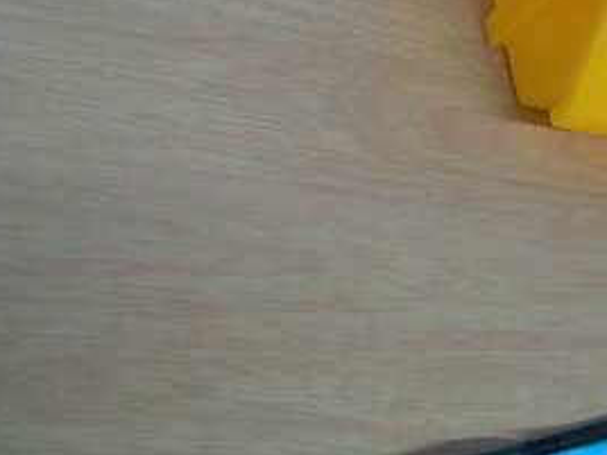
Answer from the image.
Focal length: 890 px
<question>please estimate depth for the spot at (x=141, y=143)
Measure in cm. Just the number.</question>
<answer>27.6</answer>
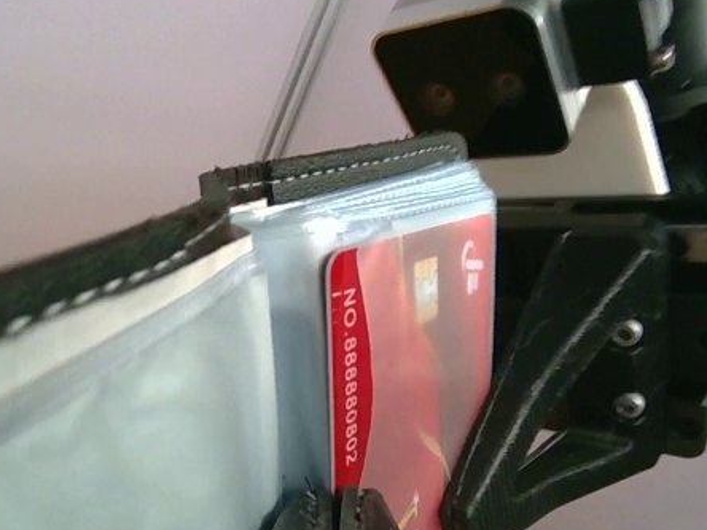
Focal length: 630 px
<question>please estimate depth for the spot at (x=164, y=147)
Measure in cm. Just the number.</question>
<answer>77.8</answer>
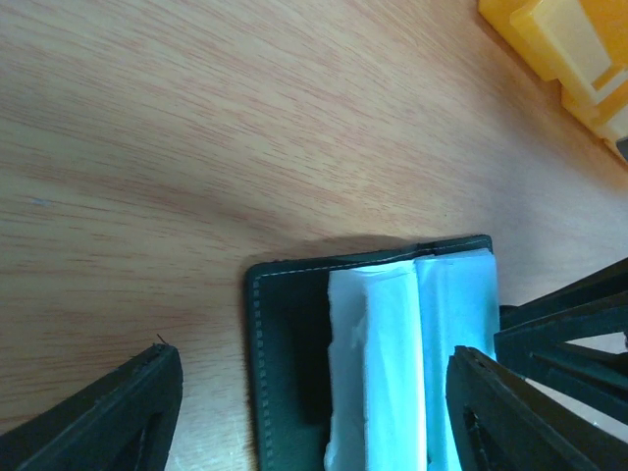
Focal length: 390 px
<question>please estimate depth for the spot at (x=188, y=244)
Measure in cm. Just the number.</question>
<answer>10.4</answer>
